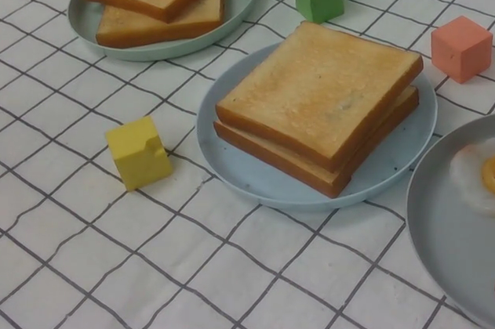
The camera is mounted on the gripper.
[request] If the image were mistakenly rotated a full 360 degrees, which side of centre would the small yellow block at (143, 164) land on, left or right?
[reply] left
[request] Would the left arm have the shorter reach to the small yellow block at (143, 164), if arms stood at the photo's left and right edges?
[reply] yes
